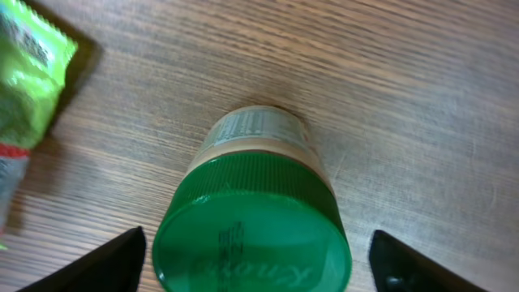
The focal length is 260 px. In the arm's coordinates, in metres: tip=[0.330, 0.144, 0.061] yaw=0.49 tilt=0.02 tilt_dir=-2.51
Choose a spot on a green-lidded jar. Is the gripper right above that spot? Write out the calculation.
Green-lidded jar: pixel (253, 202)
Where the gripper would land: (256, 241)
Offset right in the image ≈ 0.000 m
Offset up in the image ≈ 0.025 m
Image right, in the arm's axes = (cos(yaw), sin(yaw)) = (cos(0.49), sin(0.49)) = (0.882, 0.471)
Image up, in the arm's axes = (-sin(yaw), cos(yaw)) = (-0.471, 0.882)
Move = offset right × image right + offset up × image up = 0.000 × (0.882, 0.471) + 0.025 × (-0.471, 0.882) = (-0.012, 0.022) m
Goal = tip + move = (0.330, 0.144) + (-0.012, 0.022) = (0.318, 0.166) m
Distance to move = √((-0.012)² + 0.022²) = 0.025 m
Lined up (within 0.02 m)? 0.025 ≥ 0.02, so no
